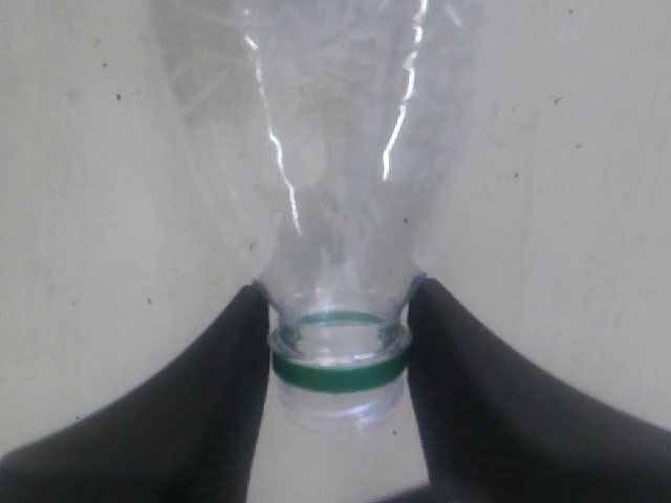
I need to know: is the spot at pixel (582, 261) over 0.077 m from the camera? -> yes
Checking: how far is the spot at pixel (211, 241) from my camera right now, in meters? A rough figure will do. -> 0.15 m
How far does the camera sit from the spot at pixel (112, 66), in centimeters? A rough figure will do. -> 14 cm
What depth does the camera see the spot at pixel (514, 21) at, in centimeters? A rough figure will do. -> 12 cm
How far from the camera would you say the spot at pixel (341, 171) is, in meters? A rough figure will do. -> 0.13 m
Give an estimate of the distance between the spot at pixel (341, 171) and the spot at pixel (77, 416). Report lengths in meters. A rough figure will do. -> 0.12 m
